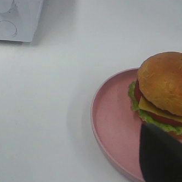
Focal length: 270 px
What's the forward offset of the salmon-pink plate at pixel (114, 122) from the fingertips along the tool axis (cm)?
27cm.

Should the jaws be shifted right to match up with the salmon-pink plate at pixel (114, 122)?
Yes.

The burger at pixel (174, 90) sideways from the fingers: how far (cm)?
15cm to the right.

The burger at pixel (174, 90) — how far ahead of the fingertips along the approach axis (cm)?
23cm.

